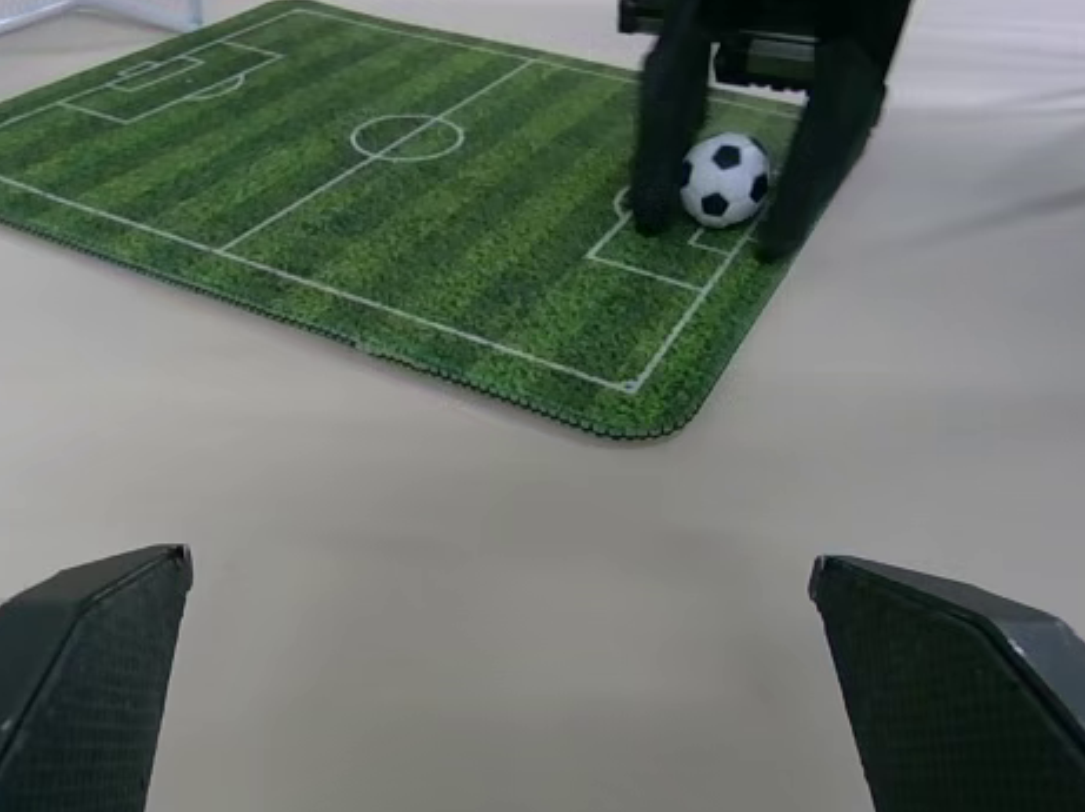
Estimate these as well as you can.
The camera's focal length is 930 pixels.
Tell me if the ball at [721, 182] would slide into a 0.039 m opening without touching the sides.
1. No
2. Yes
2.
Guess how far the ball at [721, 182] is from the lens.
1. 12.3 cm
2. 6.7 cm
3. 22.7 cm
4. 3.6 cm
3.
